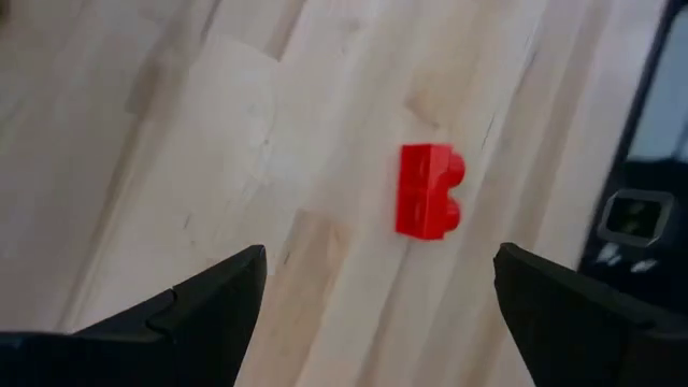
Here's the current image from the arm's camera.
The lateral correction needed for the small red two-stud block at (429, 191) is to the right.
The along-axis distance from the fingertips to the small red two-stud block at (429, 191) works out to 0.115m.
